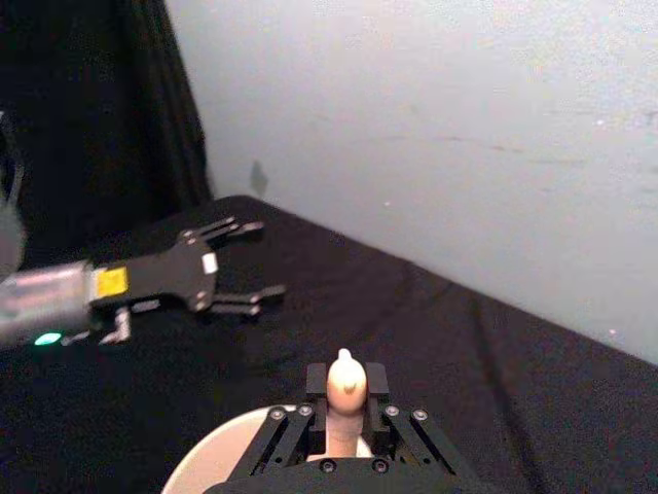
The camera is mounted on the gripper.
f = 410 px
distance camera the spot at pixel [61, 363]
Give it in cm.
43.8 centimeters

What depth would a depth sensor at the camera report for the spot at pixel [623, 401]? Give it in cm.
33.5 centimeters

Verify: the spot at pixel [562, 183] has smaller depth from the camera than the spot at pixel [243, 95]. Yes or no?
yes

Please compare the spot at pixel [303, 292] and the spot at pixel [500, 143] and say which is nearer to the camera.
the spot at pixel [500, 143]

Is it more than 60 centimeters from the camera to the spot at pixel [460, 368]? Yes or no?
no

